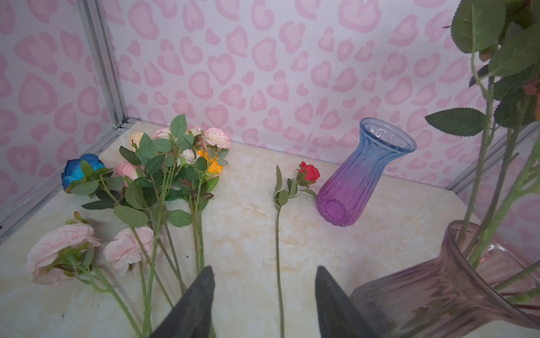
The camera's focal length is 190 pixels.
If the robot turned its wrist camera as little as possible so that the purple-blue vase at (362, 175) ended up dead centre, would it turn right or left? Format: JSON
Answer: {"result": "right"}
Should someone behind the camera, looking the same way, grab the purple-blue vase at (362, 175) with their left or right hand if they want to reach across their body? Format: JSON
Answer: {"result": "left"}
